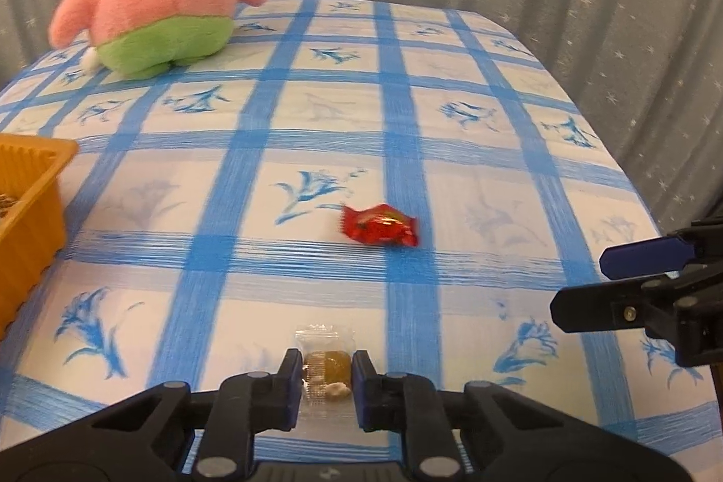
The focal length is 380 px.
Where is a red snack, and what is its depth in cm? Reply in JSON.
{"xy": [377, 226], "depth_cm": 20.9}
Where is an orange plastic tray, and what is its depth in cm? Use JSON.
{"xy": [21, 166], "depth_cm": 20.3}
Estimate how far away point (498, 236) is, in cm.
22.9
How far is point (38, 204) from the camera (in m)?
0.175
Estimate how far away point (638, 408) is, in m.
0.155
